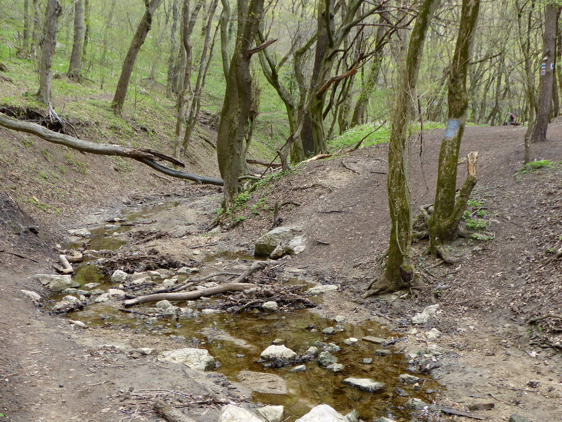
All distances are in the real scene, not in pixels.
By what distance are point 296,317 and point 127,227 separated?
7297mm

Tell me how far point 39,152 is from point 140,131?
793cm

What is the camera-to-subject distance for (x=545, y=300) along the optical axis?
503 centimetres

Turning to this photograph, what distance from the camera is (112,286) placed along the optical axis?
7.25 m

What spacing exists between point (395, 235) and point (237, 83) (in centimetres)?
708

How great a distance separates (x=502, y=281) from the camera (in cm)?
579

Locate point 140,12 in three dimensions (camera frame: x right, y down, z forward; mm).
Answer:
(-9465, -13308, 27953)

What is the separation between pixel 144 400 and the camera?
341 centimetres

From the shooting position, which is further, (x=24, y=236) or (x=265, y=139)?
(x=265, y=139)

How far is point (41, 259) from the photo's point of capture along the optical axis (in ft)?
25.7

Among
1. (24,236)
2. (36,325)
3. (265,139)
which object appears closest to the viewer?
(36,325)

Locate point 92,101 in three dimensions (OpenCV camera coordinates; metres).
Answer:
(-8.94, -5.21, 19.70)

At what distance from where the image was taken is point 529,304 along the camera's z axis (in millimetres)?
5137

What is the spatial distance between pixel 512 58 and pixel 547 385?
16.0 m

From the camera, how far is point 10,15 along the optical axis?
67.2 feet

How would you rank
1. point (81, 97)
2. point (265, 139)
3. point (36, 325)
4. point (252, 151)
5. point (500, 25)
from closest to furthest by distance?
point (36, 325), point (500, 25), point (81, 97), point (252, 151), point (265, 139)

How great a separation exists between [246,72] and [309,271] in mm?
6108

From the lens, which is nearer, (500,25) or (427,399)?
(427,399)

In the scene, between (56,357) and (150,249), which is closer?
(56,357)

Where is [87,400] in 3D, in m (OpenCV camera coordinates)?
(-1.59, 1.56, 3.42)

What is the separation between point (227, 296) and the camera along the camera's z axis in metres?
6.80

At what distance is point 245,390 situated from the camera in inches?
157

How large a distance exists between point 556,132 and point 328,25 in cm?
747
